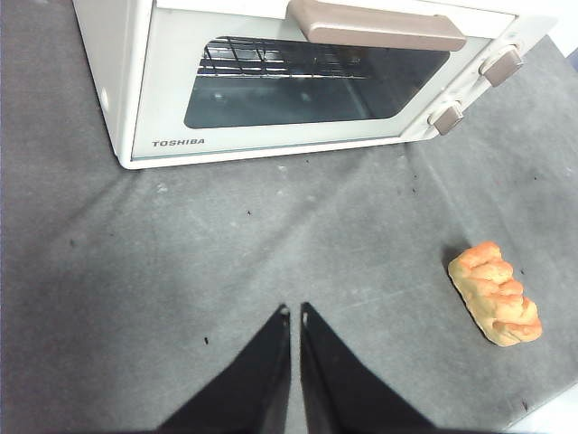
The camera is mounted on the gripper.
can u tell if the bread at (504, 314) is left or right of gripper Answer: Right.
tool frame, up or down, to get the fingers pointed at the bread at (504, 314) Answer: Down.
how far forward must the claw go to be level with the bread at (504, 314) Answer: 225mm.
